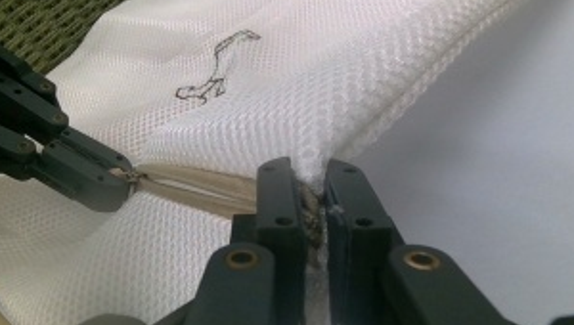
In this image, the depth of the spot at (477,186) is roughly 0.196 m.
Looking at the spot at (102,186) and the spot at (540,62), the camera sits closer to the spot at (102,186).
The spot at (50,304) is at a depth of 0.189 m.
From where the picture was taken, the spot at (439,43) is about 0.169 m away.
